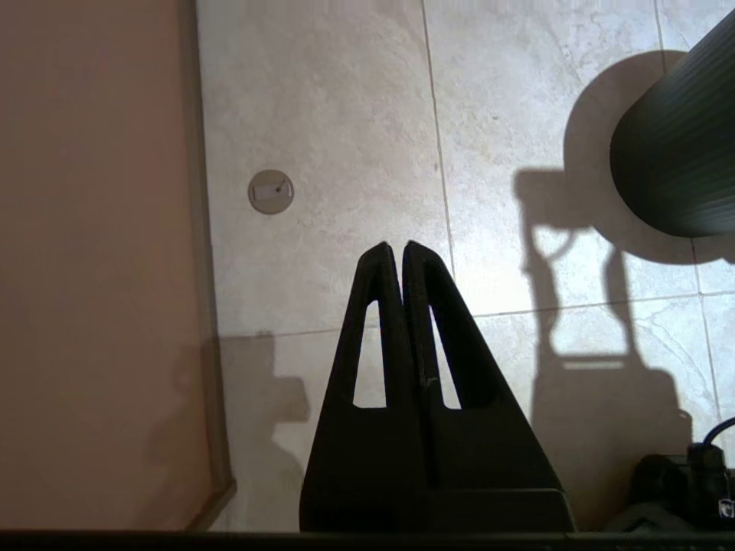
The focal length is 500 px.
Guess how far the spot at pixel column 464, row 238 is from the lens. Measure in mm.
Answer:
649 mm, roughly.
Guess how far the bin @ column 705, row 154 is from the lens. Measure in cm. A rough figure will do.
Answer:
About 47 cm from the camera.
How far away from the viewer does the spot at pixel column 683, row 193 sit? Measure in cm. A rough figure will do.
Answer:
The depth is 53 cm.
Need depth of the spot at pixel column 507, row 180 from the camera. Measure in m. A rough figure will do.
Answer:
0.66 m from the camera.
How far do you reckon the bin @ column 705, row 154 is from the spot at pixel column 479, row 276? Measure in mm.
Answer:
Approximately 269 mm.
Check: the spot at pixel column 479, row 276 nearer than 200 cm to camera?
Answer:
yes
